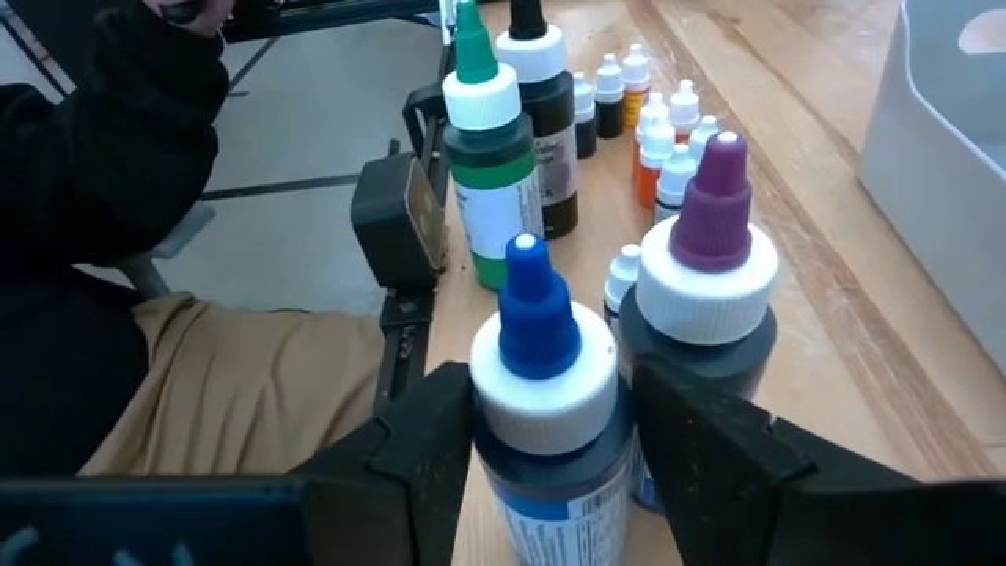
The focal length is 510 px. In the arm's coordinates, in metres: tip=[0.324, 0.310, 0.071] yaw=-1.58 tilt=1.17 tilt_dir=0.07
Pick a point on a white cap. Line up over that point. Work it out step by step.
White cap: pixel (547, 406)
Spot straight below the gripper: (555, 375)
Gap right in the picture ≈ -0.001 m
Gap up in the picture ≈ -0.016 m
Picture right, in the arm's axes = (cos(yaw), sin(yaw)) = (cos(-1.58), sin(-1.58)) = (-0.009, -1.000)
Picture up, in the arm's axes = (-sin(yaw), cos(yaw)) = (1.000, -0.009)
Move = gap right × picture right + gap up × picture up = -0.001 × (-0.009, -1.000) + (-0.016) × (1.000, -0.009) = (-0.016, 0.001) m
Target = tip + move = (0.324, 0.310) + (-0.016, 0.001) = (0.308, 0.311) m
Distance to move = √((-0.016)² + 0.001²) = 0.016 m
Lined up to begin with (within 0.02 m)? 0.016 < 0.02, so yes
